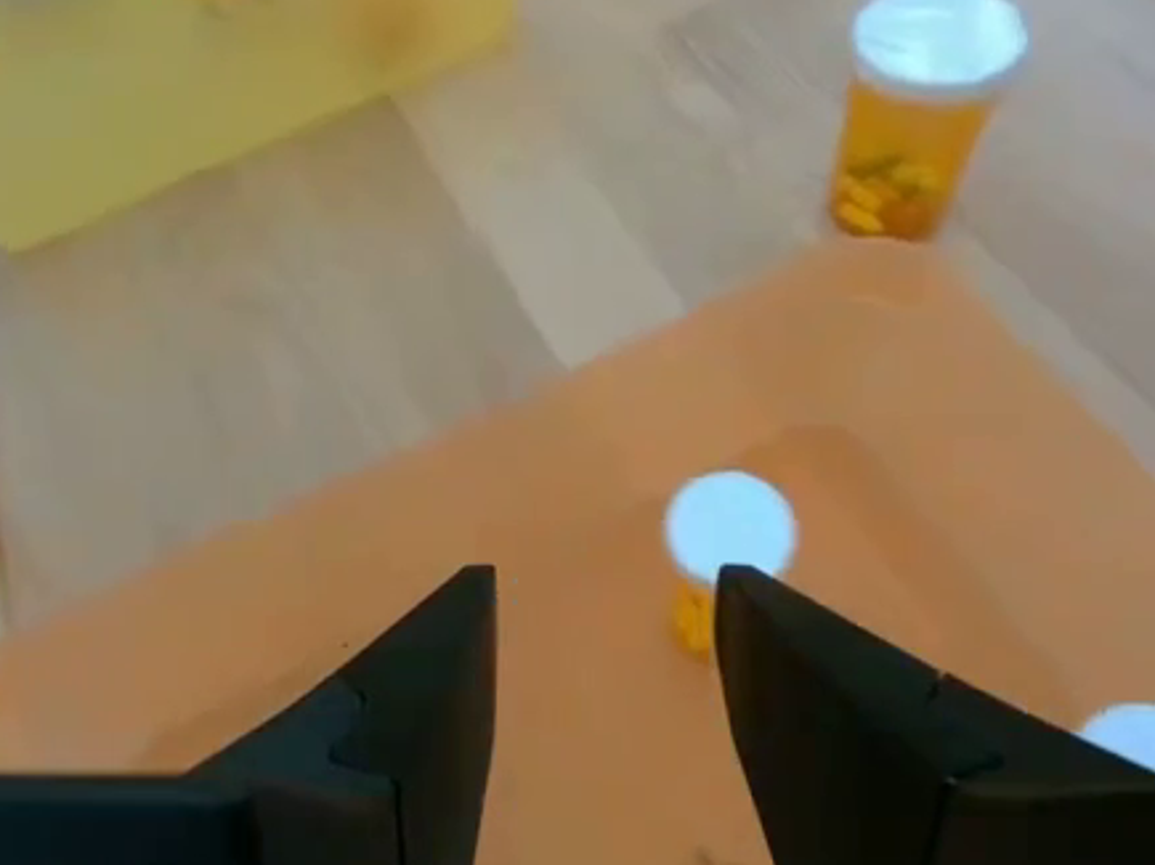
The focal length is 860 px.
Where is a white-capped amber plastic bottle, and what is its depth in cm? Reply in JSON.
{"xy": [938, 30], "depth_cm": 23.4}
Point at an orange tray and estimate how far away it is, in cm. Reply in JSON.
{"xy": [999, 542], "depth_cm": 23.0}
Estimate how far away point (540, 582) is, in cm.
24.2
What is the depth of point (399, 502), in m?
0.26
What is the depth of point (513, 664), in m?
0.23
